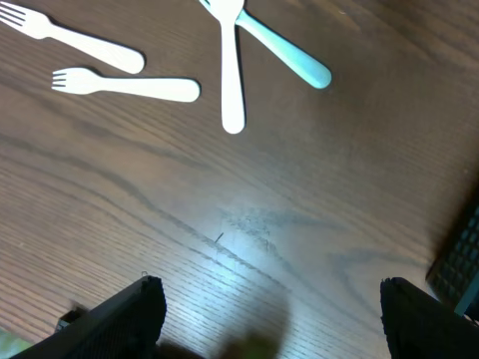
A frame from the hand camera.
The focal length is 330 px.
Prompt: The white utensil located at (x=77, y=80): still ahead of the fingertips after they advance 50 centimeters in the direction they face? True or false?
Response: false

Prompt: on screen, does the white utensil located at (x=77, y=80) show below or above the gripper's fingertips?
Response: above

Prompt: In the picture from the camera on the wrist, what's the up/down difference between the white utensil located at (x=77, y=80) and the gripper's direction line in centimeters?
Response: up 1.8 centimeters

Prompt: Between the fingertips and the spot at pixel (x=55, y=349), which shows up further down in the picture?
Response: the spot at pixel (x=55, y=349)

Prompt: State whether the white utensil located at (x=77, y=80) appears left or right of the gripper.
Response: left

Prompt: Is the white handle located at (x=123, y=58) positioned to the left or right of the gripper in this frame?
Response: left

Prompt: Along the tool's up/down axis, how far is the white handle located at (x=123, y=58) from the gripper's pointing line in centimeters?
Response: up 3.9 centimeters

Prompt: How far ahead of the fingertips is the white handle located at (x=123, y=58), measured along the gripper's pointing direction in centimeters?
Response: about 28.1 centimeters

